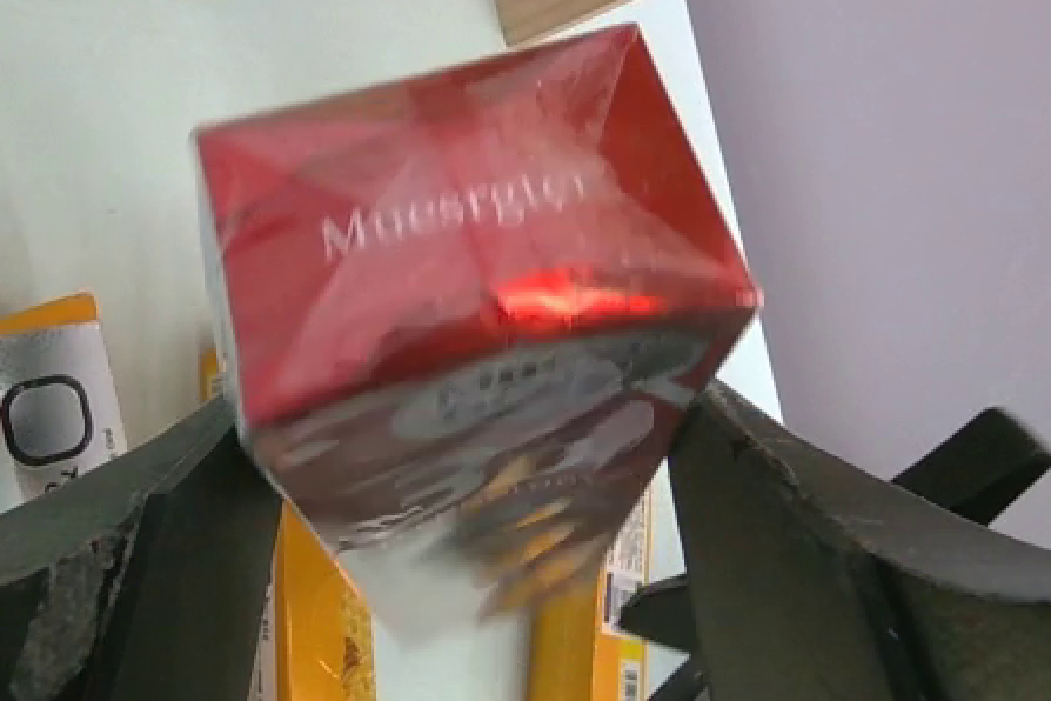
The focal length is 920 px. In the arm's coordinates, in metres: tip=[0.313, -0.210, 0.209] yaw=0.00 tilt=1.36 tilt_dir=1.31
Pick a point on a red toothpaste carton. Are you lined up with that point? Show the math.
Red toothpaste carton: pixel (469, 304)
Where the gripper would land if it went straight down: (20, 477)
Offset right in the image ≈ -0.045 m (measured parallel to the ground, though from here the point appears right of the landing spot)
Offset up in the image ≈ -0.005 m (measured parallel to the ground, though from here the point appears above the landing spot)
Image right, in the arm's axes = (cos(yaw), sin(yaw)) = (cos(0.00), sin(0.00)) = (1.000, 0.000)
Image up, in the arm's axes = (-sin(yaw), cos(yaw)) = (0.000, 1.000)
Move = offset right × image right + offset up × image up = -0.045 × (1.000, 0.000) + (-0.005) × (0.000, 1.000) = (-0.045, -0.005) m
New position = tip + move = (0.313, -0.210) + (-0.045, -0.005) = (0.268, -0.215) m
Length of the move = √((-0.045)² + (-0.005)²) = 0.045 m
Lined up (within 0.02 m)? 0.045 ≥ 0.02, so no
